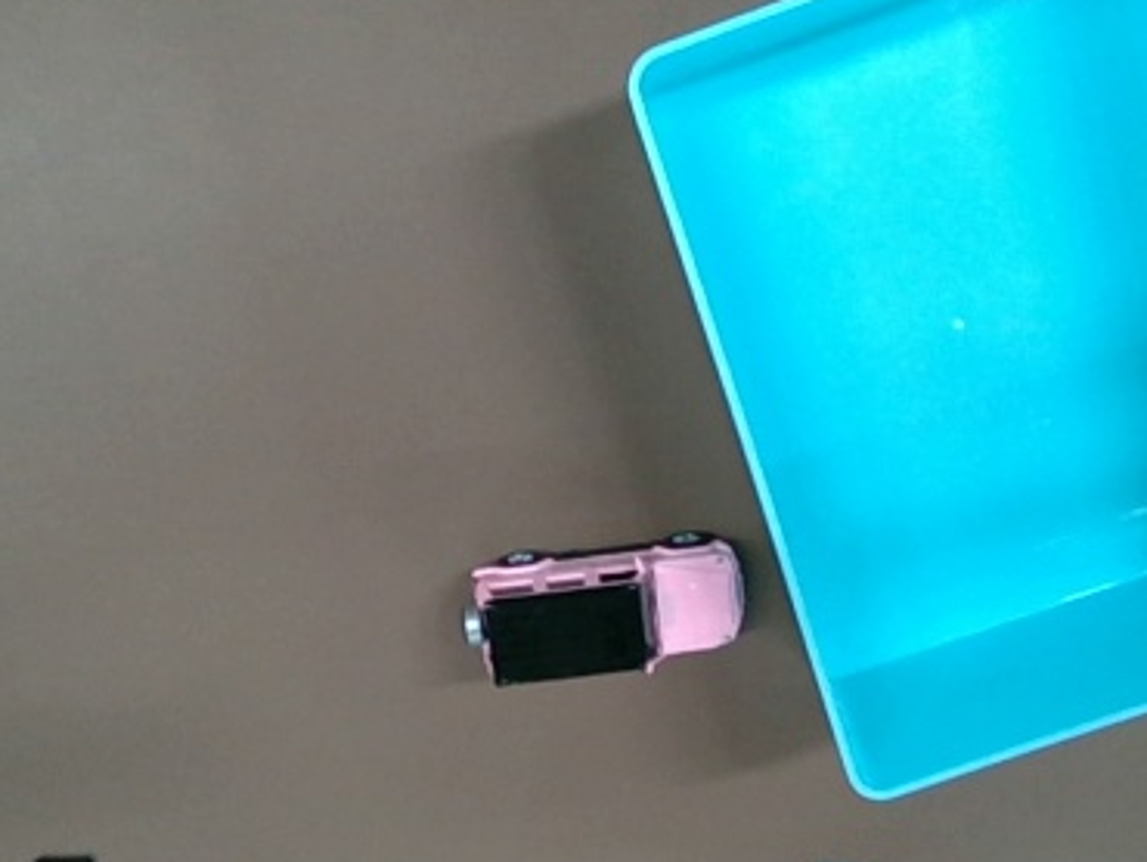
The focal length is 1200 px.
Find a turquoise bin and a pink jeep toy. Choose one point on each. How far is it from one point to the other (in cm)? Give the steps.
Turquoise bin: pixel (999, 199), depth ≈ 55.0 cm
Pink jeep toy: pixel (590, 612), depth ≈ 54.8 cm
Gap in the image plane ≈ 26.7 cm
Depth gap = 55.0 - 54.8 = 0.2 cm
Total distance = sqrt(gap in the image plane^2 + depth gap^2) = sqrt(26.7^2 + 0.2^2) = 26.7 cm
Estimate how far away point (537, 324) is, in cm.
56.4
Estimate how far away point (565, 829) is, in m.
0.619
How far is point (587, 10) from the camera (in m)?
0.533
